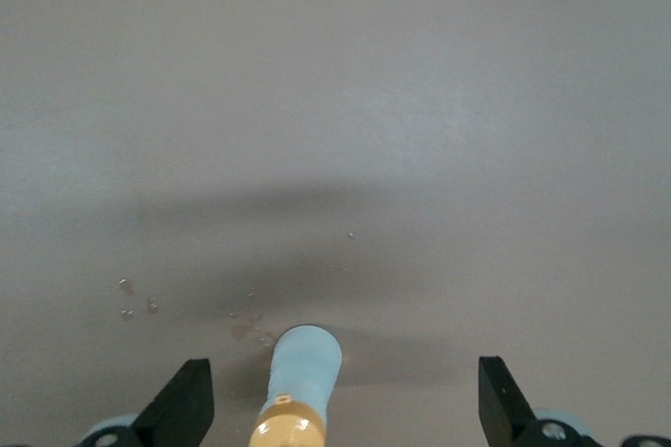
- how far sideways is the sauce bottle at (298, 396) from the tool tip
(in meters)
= left 0.048
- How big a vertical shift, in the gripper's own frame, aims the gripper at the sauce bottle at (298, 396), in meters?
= down 0.114
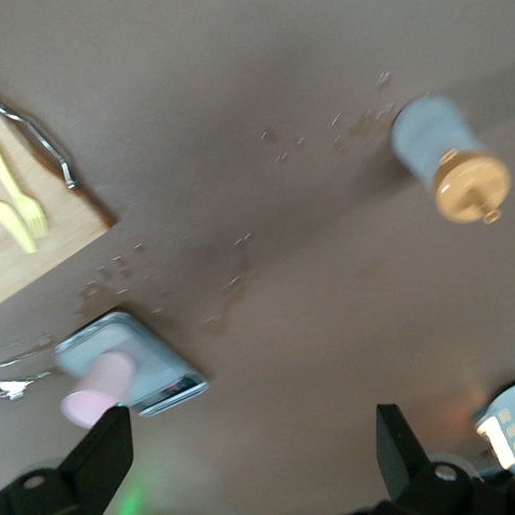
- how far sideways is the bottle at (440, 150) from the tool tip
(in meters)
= right 0.145
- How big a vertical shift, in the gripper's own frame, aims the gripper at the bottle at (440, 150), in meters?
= up 0.129
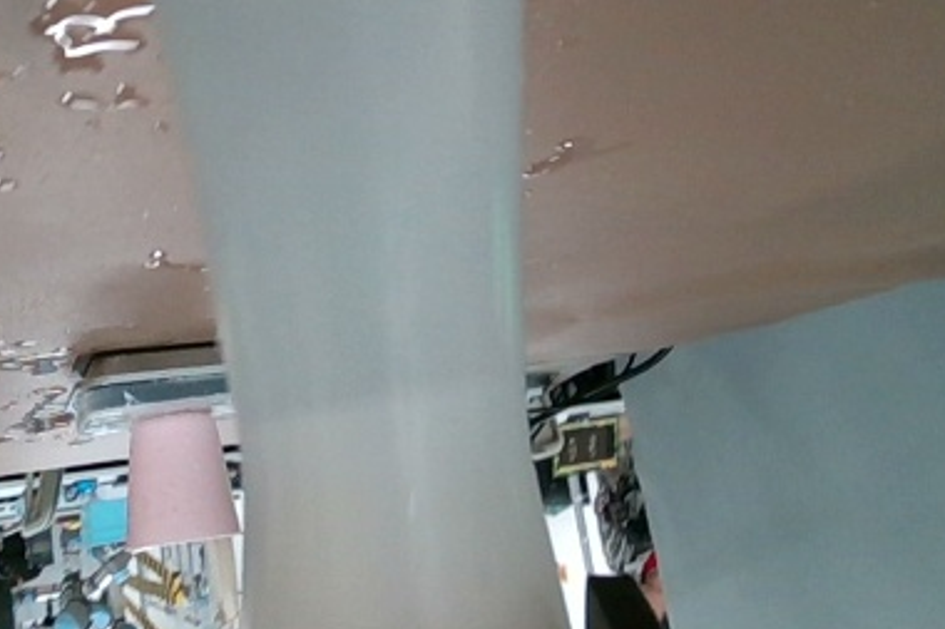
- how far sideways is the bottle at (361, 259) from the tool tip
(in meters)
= right 0.010
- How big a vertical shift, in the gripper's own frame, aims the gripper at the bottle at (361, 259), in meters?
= up 0.058
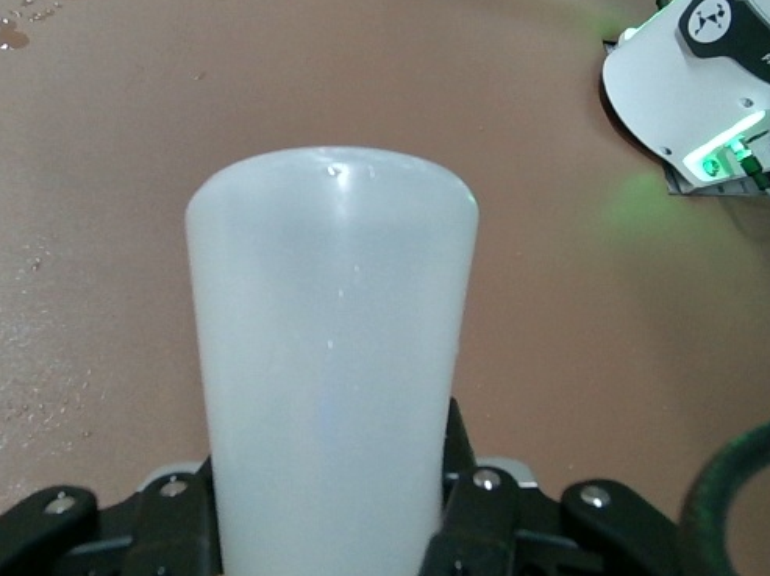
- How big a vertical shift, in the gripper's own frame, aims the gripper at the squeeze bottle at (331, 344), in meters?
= up 0.039
